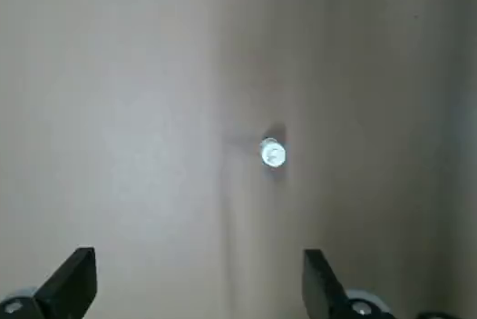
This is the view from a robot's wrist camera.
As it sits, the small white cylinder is 2.0 inches tall.
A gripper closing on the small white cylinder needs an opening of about 1.5 inches.
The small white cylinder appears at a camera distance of 20.2 inches.
